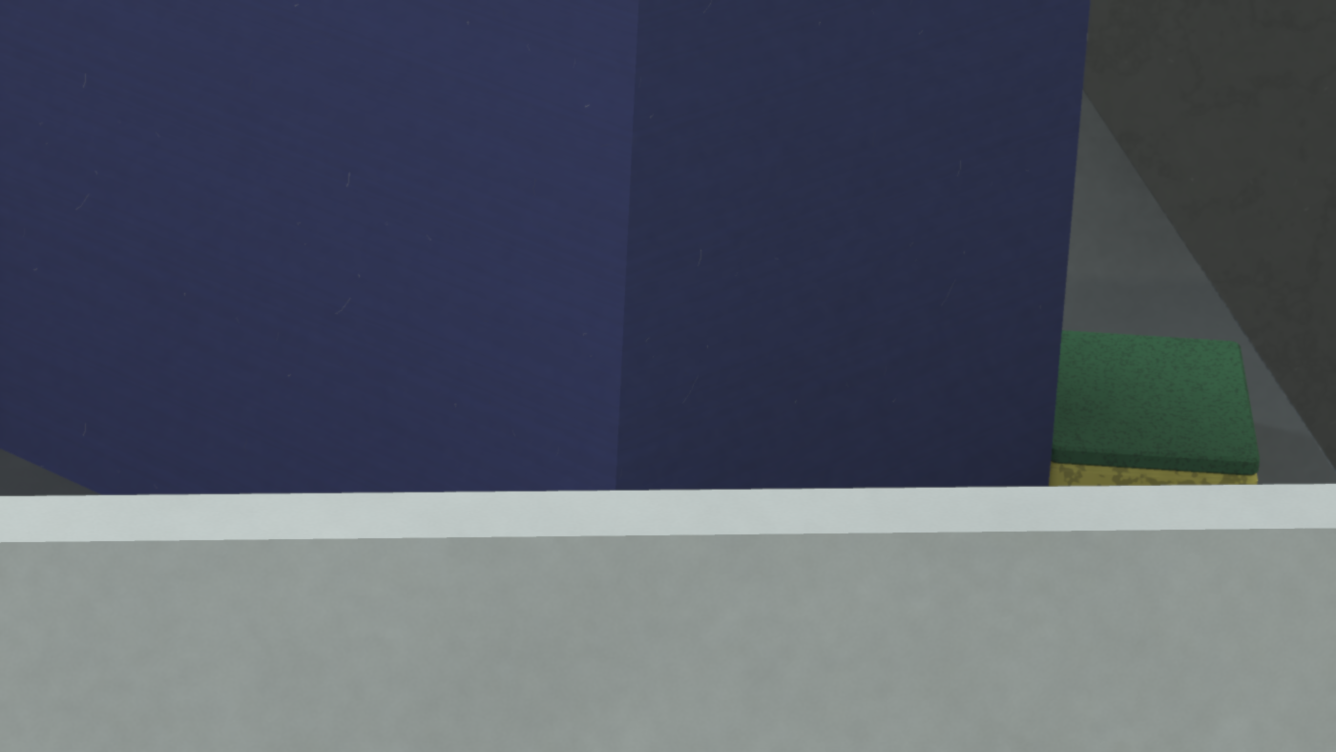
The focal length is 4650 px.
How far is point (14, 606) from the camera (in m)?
0.821
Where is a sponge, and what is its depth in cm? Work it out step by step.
Location: (1151, 412)
Endpoints: (1055, 408), (1252, 420)
Size in the image = √((1252 - 1055)² + (420 - 408)²) = 197 px
Physical size ≈ 6.2 cm
Distance = focal length · physical size / size in the image = 4650 · 6.2 / 197 = 146.3 cm
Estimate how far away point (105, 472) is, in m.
1.425
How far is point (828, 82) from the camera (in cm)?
129.1
